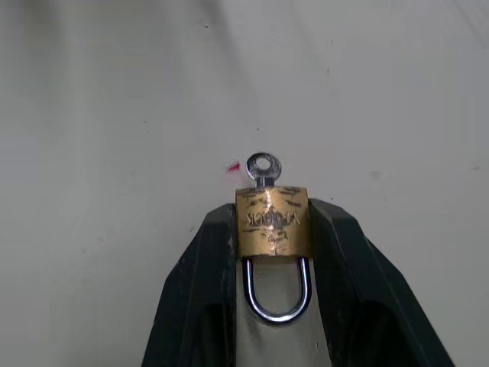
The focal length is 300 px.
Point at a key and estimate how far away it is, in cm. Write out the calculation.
Pixel: (263, 168)
Edge pixels: (247, 169), (281, 169)
Size in pixels = 281 - 247 = 34 px
True size ≈ 1.3 cm
Distance = focal length * true size / size in pixels = 300 * 1.3 / 34 = 11.5 cm
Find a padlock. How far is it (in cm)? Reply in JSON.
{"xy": [272, 222], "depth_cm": 9.4}
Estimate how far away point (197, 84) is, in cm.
13.9
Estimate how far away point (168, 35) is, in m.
0.147
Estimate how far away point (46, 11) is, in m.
0.136
